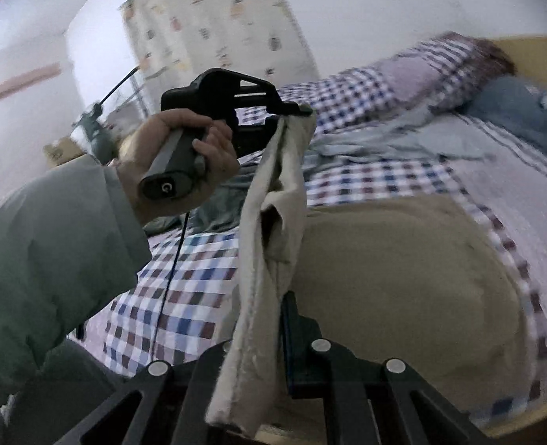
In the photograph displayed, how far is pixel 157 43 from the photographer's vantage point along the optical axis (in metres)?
1.29

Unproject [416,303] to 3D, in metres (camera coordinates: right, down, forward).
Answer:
(0.142, 0.078, 0.201)

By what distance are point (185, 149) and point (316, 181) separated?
41.8 cm

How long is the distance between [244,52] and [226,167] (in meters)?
1.46

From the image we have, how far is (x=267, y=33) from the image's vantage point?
1146 mm

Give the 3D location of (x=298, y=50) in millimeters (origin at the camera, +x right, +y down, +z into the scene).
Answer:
(147, -1020, 1172)

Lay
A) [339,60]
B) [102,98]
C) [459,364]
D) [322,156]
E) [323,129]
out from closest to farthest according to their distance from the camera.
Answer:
[459,364], [322,156], [323,129], [339,60], [102,98]

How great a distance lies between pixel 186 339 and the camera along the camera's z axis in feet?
0.93

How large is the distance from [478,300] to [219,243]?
411 millimetres

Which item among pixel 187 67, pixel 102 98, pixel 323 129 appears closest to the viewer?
pixel 323 129

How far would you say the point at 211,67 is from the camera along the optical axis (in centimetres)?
134.2

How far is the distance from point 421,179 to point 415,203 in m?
0.15

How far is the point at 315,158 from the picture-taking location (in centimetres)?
60.4

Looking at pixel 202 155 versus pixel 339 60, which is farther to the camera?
pixel 339 60

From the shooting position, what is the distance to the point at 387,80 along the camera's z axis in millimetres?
770

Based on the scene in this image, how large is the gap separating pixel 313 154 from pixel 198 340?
50.7cm

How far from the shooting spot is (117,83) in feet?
5.03

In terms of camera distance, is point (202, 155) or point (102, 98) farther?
point (102, 98)

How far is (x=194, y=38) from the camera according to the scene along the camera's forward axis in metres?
1.24

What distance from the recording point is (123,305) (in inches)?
15.64

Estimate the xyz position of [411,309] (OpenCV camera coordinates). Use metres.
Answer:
(0.135, 0.083, 0.197)

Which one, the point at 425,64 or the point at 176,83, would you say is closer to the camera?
the point at 425,64

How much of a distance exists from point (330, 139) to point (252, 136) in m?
0.44
